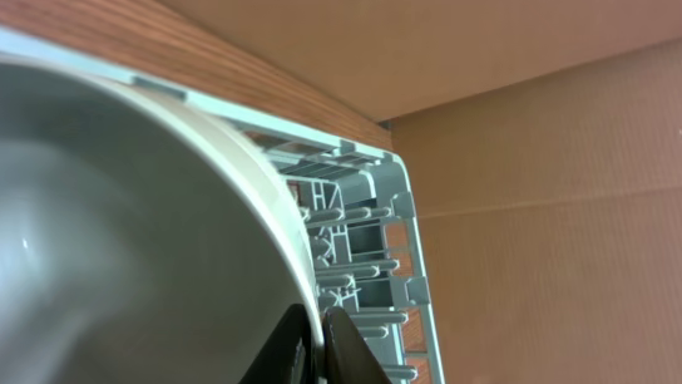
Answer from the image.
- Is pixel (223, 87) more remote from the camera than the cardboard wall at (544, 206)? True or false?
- False
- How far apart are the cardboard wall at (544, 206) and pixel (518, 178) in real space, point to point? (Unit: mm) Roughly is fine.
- About 56 mm
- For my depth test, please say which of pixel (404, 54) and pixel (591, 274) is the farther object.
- Pixel (591, 274)
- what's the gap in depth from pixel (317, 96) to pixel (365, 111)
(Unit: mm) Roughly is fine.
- About 100 mm
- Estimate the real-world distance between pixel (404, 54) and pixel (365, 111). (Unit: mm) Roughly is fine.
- About 154 mm
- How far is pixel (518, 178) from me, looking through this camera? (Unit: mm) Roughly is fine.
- About 654 mm
